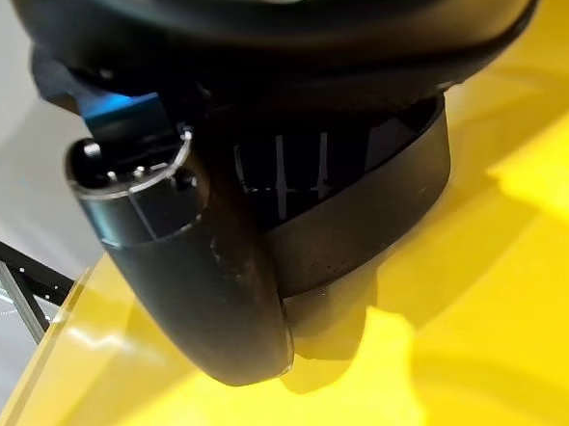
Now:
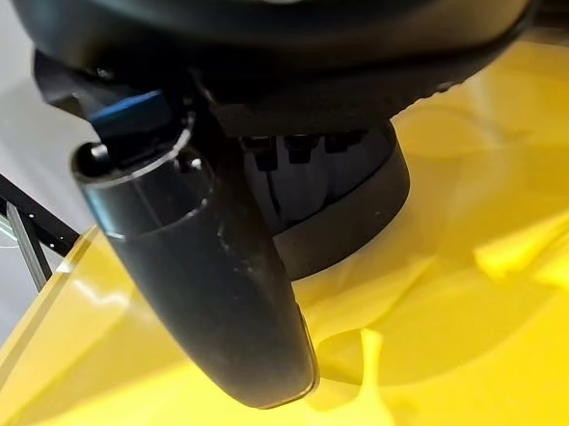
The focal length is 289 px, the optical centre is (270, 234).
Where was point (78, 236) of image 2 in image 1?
[73, 283]
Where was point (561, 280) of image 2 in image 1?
out of view
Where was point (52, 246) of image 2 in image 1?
[47, 297]
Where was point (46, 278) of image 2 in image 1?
[44, 329]
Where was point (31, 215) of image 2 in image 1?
[21, 269]
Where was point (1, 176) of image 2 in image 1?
out of view
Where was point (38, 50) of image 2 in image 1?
on the gripper
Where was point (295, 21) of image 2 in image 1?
on the gripper
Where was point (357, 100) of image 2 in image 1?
on the gripper
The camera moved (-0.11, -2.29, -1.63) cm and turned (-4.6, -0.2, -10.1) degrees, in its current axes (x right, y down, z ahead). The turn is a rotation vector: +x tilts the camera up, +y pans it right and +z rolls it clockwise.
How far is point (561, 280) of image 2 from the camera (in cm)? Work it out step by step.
Match in image 1: out of view, so can't triangulate
Depth by eye ~ 11.8 cm
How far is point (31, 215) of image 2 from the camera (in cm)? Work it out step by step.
Match in image 1: (21, 269)
Lens distortion: small
Without the rotation = (21, 269) rotated by (4.6, 0.2, 10.1) degrees = (23, 202)
Shift in y = 202 - 215 = -13 px
Pixels from centre = 202 - 234 = -32 px
Depth = (focal length * move down - pixels from centre * move ahead) / shift = (289 * (-2.29) - (-32) * (-1.63)) / (-13) = (-661.81 - 52.16) / (-13) = -713.97 / (-13) = 54.9 cm
